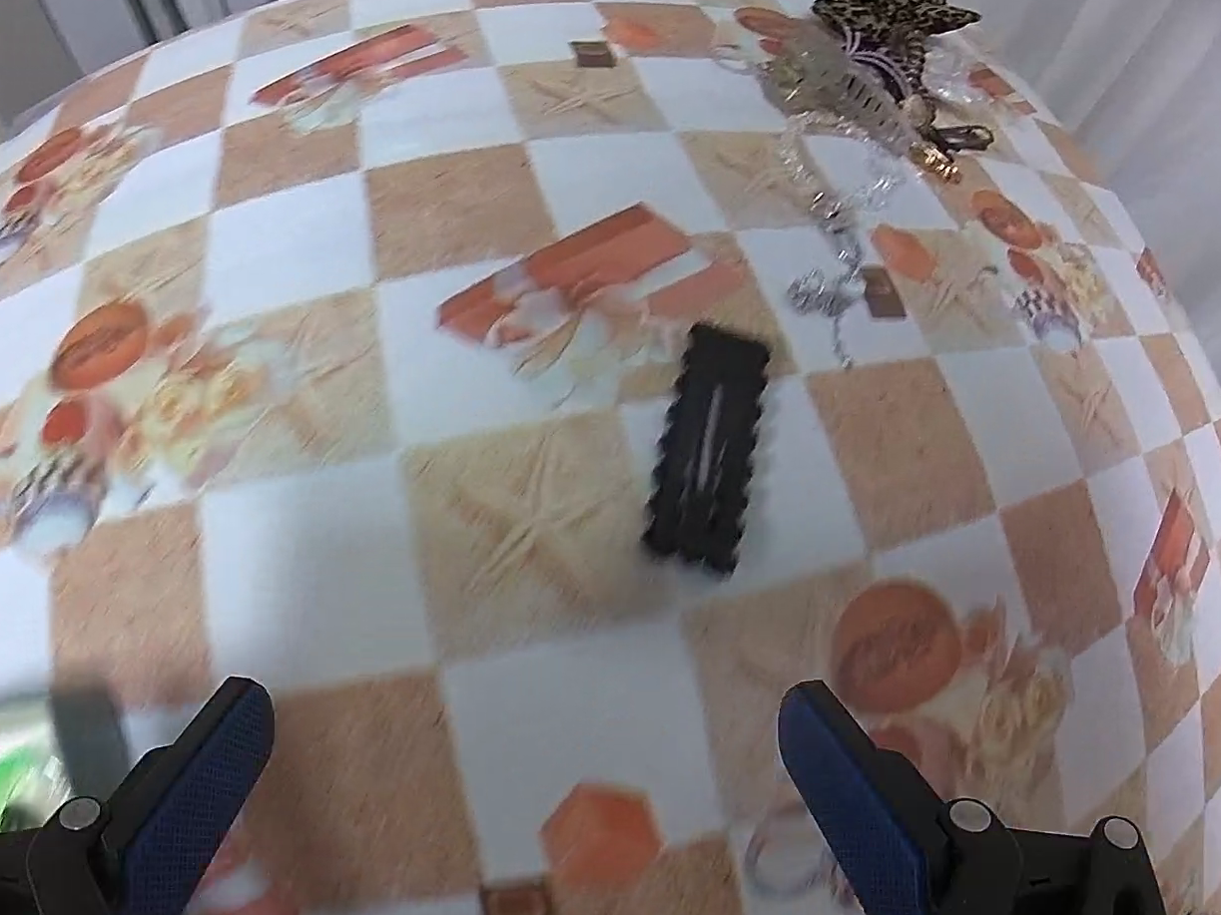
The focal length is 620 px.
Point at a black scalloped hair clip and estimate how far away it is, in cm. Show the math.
Position in the image: (707, 448)
Edge pixels: (658, 440), (753, 457)
Size in pixels = sqrt((753 - 658)**2 + (457 - 440)**2) = 97 px
Real size ~ 2.9 cm
Depth = focal length * real size / size in pixels = 620 * 2.9 / 97 = 18.5 cm
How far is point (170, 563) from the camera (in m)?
0.168
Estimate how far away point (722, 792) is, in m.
0.149
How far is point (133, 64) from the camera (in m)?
0.251
